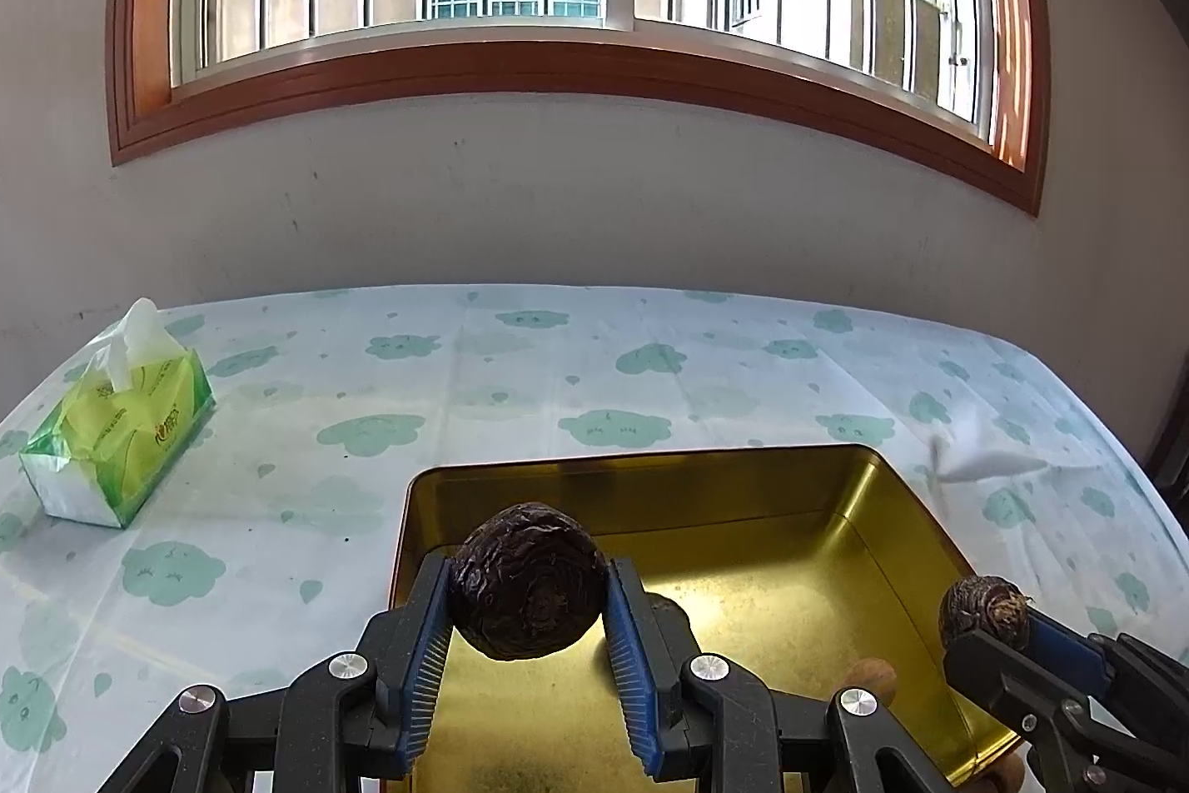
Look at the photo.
In the picture, if the green tissue pack slid a little to the right, would the sideways gap between the green tissue pack and the dark wrinkled round fruit near (525,576) widen?
Answer: No
If the image were rotated 90 degrees counterclockwise, would the dark wrinkled round fruit near (525,576) be below or above the green tissue pack?
Answer: Above
Towing the dark wrinkled round fruit near (525,576) and the green tissue pack away from the lens together, is the green tissue pack the trailing one?
Answer: No
Is the part of the gold metal tray near (803,561) lost if only the left half of the frame is kept?
Answer: Yes
If a gradient fades the image to black at its top edge, which of the dark wrinkled round fruit near (525,576) or the green tissue pack would be dimmed more?
Answer: The green tissue pack
Which has less clearance from the photo's bottom edge, the green tissue pack or the dark wrinkled round fruit near (525,576)?
Answer: The dark wrinkled round fruit
